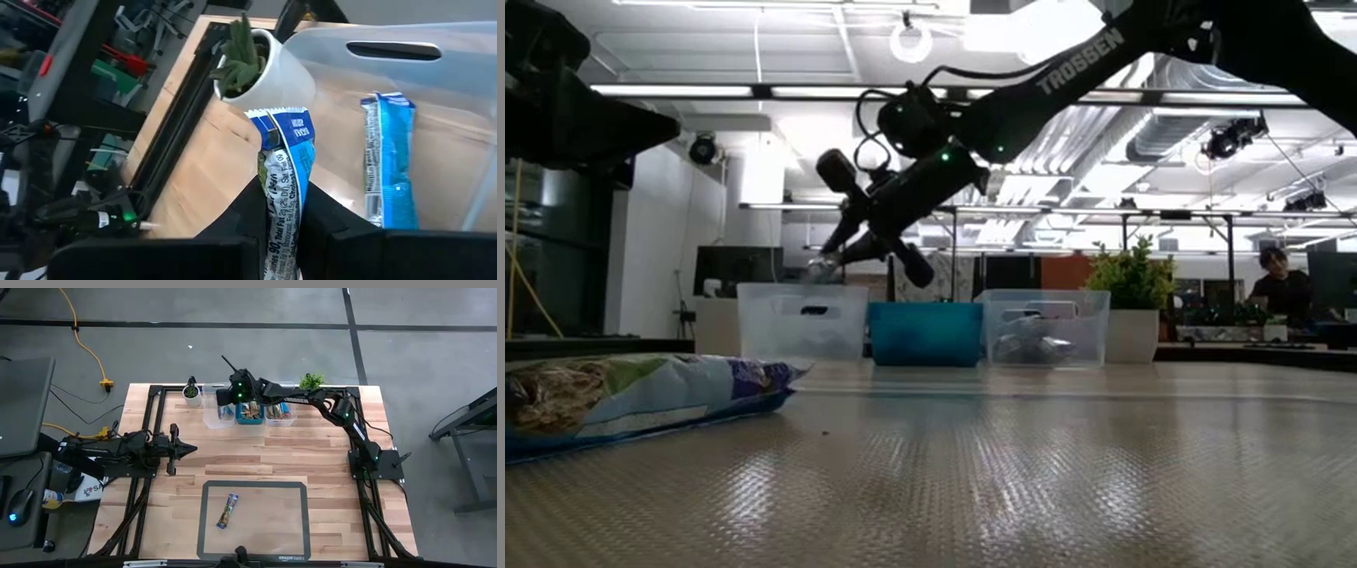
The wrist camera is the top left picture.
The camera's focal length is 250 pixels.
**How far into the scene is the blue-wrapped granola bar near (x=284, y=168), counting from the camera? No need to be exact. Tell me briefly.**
0.08 meters or so.

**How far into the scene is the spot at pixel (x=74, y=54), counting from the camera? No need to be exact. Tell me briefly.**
0.61 meters or so.

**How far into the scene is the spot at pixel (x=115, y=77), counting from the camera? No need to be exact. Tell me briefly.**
2.64 meters or so.

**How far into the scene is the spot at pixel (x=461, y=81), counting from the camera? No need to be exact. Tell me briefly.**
0.15 meters or so.

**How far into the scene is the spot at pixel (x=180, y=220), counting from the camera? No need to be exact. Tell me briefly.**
0.34 meters or so.

